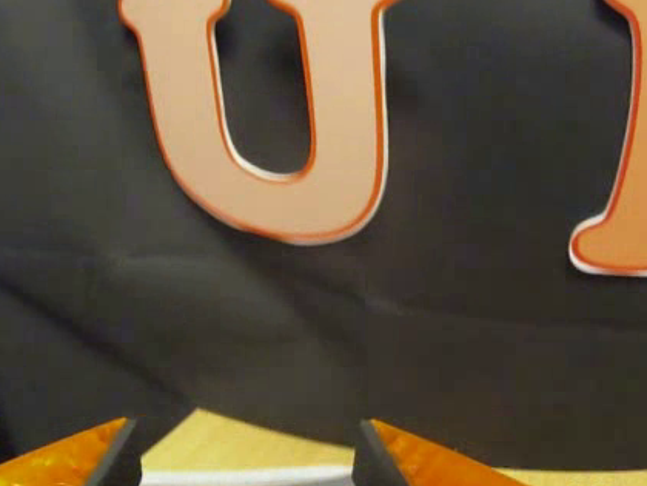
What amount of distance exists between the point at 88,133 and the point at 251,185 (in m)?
0.238

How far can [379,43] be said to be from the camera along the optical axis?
1.277ft

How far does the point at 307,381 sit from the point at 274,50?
1.531 feet

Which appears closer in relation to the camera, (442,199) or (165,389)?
(442,199)

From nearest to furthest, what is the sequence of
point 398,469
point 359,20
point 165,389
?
point 398,469
point 359,20
point 165,389

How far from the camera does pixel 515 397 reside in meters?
0.531

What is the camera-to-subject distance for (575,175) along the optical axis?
415 mm

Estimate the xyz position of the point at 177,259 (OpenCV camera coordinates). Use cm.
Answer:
(-18.3, 2.7, 60.4)

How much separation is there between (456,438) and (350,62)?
52.6 centimetres

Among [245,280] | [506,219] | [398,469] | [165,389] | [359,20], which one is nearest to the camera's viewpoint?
[398,469]

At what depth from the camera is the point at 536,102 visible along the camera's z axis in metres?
0.401

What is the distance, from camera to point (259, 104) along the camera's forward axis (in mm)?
493

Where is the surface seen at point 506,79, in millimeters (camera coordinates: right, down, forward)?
(170, -160, 401)

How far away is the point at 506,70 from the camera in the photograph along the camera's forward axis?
39.7 cm

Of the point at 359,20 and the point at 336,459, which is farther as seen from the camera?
the point at 336,459

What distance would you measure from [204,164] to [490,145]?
0.311m

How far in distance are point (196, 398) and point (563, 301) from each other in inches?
22.10

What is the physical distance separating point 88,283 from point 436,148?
0.498 metres

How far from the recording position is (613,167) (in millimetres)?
396

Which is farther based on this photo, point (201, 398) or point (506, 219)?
point (201, 398)

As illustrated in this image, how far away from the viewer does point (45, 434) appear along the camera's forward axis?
73.5 cm

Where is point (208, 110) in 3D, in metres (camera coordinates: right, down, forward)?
(-0.124, -0.164, 0.510)

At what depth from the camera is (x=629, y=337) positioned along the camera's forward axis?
1.459 ft
